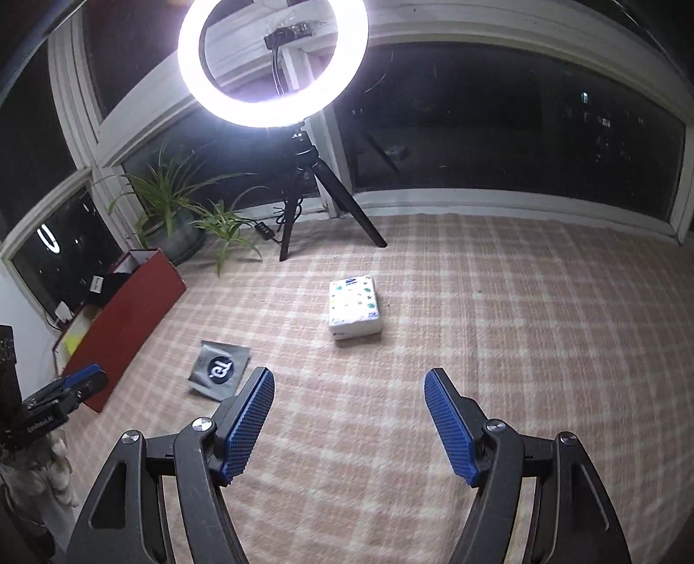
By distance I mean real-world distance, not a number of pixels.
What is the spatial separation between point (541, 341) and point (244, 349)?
0.34 metres

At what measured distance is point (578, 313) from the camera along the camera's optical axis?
23.6 cm

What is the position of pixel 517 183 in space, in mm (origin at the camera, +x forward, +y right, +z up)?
(395, 317, 221)

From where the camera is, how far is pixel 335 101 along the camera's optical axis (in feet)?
1.23

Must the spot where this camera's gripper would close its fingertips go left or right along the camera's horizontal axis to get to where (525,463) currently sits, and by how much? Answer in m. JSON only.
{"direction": "right", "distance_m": 0.053}

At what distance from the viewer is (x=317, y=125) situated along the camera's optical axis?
1.222 feet

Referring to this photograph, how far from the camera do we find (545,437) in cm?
16.7

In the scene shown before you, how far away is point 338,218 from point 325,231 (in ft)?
0.15

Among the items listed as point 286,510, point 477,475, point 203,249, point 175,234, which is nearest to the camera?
point 477,475

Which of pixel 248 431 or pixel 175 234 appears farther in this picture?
pixel 175 234

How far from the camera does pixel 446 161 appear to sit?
41.3cm

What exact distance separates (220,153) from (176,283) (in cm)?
29.8

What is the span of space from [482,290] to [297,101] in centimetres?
31.9

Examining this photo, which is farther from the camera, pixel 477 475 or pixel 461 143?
pixel 461 143

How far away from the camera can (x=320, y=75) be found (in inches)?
8.85

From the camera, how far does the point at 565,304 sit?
0.25 metres

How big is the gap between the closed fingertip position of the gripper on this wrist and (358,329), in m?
0.15

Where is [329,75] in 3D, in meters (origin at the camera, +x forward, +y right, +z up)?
(0.216, -0.021, 0.248)

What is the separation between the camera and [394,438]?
8.24 inches

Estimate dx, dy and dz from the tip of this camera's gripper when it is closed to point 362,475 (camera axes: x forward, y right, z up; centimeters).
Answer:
(6.2, 1.1, -11.0)

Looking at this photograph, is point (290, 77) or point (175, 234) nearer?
point (290, 77)

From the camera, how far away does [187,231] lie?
51.6 cm

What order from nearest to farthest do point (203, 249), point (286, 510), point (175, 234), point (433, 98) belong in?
point (286, 510) → point (433, 98) → point (175, 234) → point (203, 249)

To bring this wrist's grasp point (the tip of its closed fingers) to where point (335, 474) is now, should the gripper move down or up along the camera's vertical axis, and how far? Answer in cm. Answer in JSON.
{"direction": "down", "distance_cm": 11.2}

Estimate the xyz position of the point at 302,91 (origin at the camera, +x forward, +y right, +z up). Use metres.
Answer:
(0.239, -0.053, 0.245)

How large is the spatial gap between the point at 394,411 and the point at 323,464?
0.08 meters

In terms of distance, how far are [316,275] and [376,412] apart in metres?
0.22
